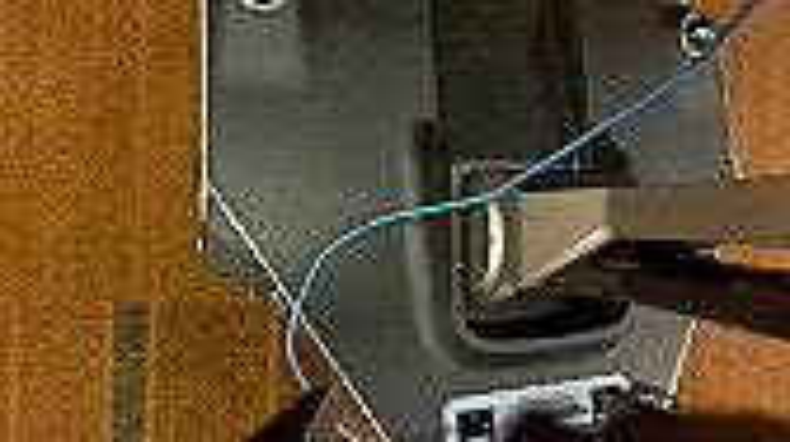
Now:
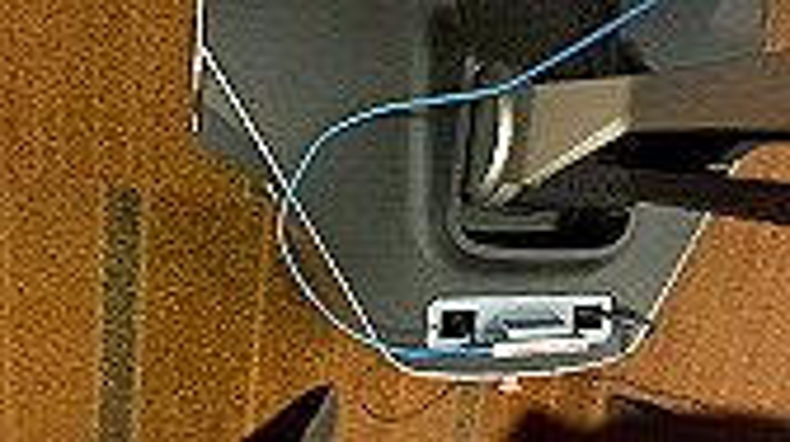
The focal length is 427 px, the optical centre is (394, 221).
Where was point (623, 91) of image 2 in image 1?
[601, 202]
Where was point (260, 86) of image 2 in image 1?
[262, 209]
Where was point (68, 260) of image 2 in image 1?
[76, 384]
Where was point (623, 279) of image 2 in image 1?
[634, 356]
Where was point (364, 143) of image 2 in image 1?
[365, 253]
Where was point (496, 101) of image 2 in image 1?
[484, 207]
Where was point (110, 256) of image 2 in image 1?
[119, 374]
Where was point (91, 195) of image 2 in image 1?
[100, 315]
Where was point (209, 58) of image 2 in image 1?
[213, 192]
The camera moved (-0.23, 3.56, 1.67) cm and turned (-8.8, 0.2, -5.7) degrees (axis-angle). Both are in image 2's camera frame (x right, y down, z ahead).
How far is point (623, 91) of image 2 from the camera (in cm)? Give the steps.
Match in image 1: (601, 202)
Lens distortion: small
Corrected for the turn = (601, 202) rotated by (8.8, -0.2, 5.7) degrees = (606, 157)
Parallax in y = 157 - 91 = 66 px
Pixels from centre = 157 - 221 = -64 px
Depth = (focal length × move down - pixels from centre × move ahead) / parallax = (427 × 3.56 - (-64) × 1.67) / 66 = (1520.12 - (-106.88)) / 66 = 1627 / 66 = 24.7 cm
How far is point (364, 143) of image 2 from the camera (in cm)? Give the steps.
Match in image 1: (365, 253)
Lens distortion: small
Corrected for the turn = (365, 253) rotated by (8.8, -0.2, 5.7) degrees = (364, 184)
Parallax in y = 184 - 143 = 41 px
Pixels from centre = 184 - 221 = -37 px
Depth = (focal length × move down - pixels from centre × move ahead) / parallax = (427 × 3.56 - (-37) × 1.67) / 41 = (1520.12 - (-61.79)) / 41 = 1581.91 / 41 = 38.6 cm
